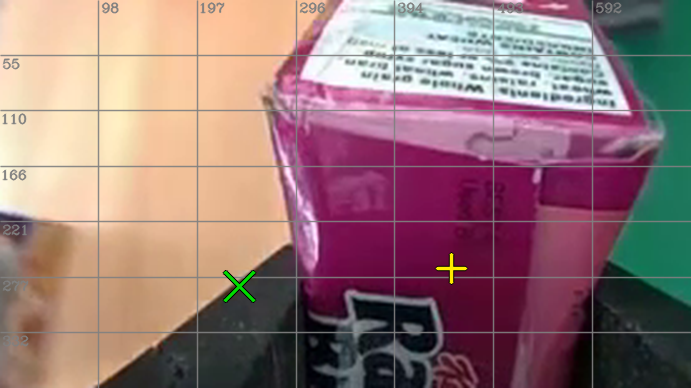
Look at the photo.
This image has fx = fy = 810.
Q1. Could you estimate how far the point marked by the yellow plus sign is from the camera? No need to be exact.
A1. About 8 centimetres

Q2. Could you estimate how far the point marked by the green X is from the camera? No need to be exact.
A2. About 9 centimetres

